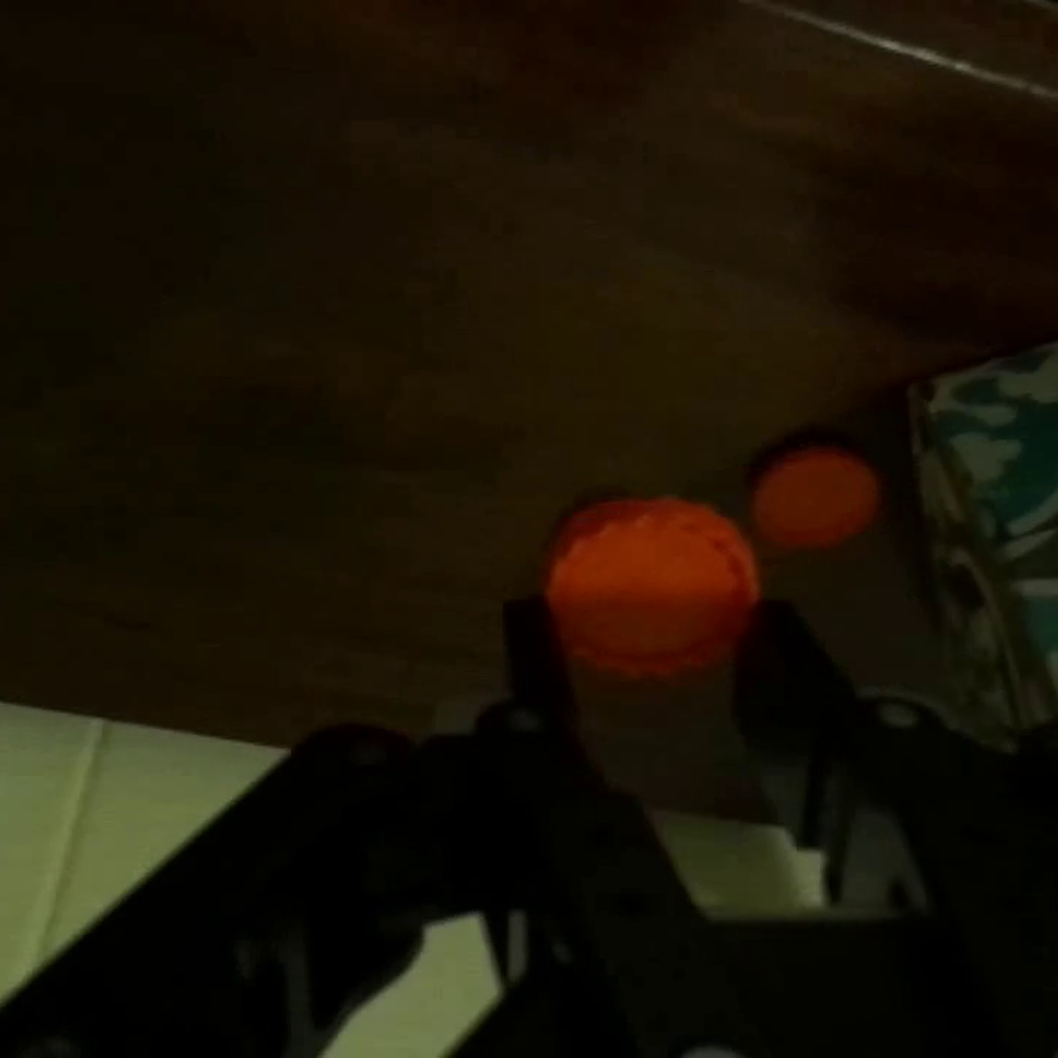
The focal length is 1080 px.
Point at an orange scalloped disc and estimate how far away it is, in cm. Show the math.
Position in the image: (654, 560)
Edge pixels: (545, 587), (757, 587)
Size in pixels = 757 - 545 = 212 px
Physical size ≈ 3.1 cm
Distance = focal length · physical size / size in pixels = 1080 · 3.1 / 212 = 15.8 cm
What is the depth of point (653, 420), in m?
0.270
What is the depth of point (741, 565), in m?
0.159
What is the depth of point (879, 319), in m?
0.247
